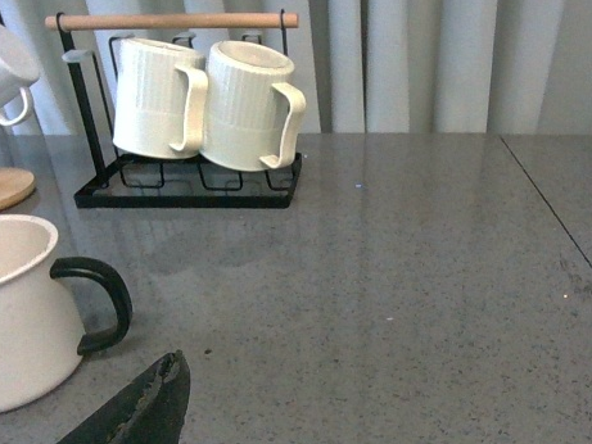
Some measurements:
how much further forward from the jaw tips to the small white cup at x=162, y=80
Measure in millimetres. 392
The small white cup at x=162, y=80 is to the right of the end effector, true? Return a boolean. False
